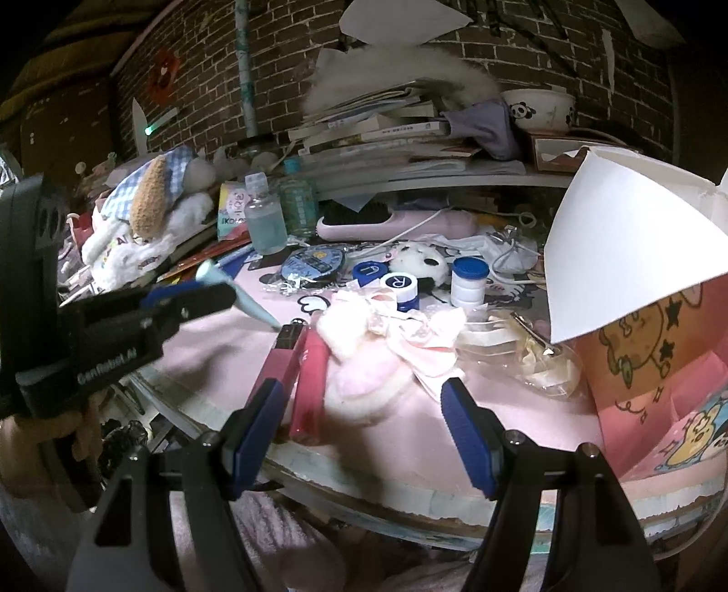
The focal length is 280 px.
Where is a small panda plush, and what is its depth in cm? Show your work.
Location: (421, 260)
Endpoints: (397, 249), (445, 281)
Apparent size = sqrt((445 - 397)^2 + (281 - 249)^2) = 58 px
Actual size ≈ 5.2 cm
Distance = focal length * actual size / apparent size = 280 * 5.2 / 58 = 25.1 cm
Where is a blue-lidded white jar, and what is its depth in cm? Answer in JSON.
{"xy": [471, 272], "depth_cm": 19.8}
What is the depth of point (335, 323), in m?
0.173
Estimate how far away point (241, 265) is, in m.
0.333
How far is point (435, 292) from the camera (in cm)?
24.3
